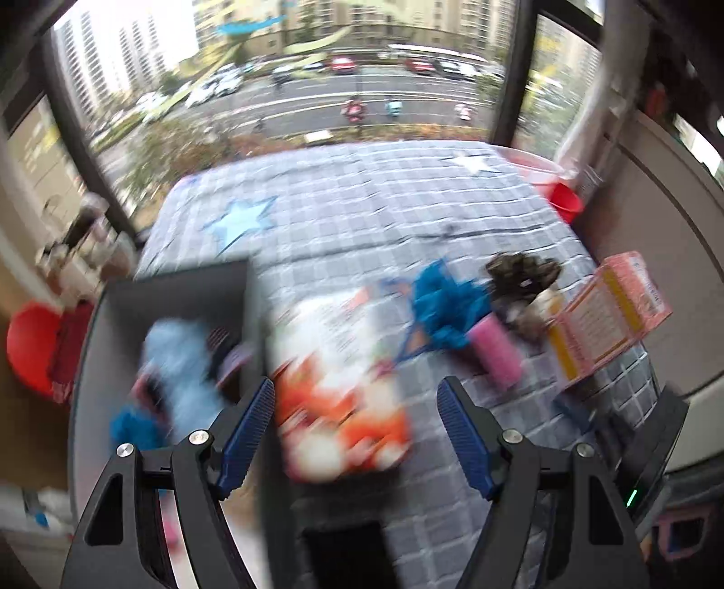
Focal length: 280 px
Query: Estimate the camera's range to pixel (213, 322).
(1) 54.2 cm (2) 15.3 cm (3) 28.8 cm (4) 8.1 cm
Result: 3
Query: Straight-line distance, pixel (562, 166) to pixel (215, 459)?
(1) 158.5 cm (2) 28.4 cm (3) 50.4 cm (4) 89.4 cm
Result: 1
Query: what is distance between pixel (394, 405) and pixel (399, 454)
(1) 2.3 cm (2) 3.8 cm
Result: 2
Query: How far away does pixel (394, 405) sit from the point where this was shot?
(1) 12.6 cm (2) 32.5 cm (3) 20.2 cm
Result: 3
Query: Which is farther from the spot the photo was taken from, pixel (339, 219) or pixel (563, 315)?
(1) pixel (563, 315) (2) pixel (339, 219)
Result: 2
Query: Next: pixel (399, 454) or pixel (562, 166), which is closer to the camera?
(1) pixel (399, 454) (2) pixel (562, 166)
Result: 1
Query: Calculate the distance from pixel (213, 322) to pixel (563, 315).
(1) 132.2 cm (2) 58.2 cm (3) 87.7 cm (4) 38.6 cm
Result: 4
